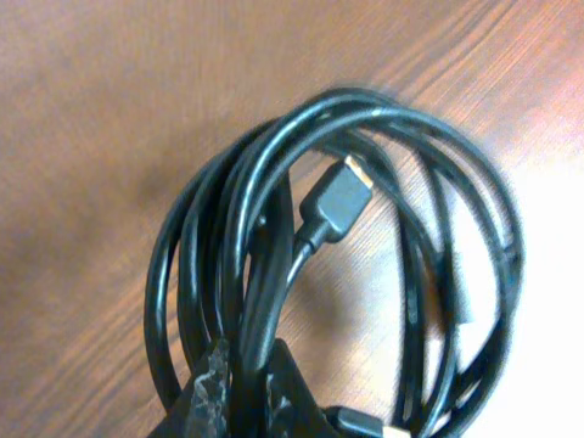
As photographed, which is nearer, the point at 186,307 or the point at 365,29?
the point at 186,307

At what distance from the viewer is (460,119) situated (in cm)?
25.0

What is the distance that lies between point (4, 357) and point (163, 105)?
0.448 feet

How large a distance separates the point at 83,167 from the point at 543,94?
287 millimetres

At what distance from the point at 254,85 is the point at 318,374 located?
153mm

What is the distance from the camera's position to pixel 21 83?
0.602 feet

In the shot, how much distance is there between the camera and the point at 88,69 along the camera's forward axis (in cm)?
19.5

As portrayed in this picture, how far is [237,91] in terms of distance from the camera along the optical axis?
21.5cm

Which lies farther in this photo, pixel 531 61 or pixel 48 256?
pixel 531 61

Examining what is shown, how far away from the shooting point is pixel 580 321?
0.23 metres

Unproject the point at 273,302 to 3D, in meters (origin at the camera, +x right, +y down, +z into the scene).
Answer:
(-0.004, 0.019, 0.089)

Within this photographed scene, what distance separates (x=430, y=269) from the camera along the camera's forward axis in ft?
0.66

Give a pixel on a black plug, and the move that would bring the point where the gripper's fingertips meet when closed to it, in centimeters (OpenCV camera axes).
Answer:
(337, 195), offset (2.2, -4.1, 1.8)

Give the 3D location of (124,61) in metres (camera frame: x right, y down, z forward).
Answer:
(-0.089, -0.084, 0.202)

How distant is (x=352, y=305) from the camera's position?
0.651 feet

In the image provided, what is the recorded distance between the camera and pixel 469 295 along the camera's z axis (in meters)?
0.22

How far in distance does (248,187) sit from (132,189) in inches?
4.17

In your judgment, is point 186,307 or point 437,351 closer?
point 186,307
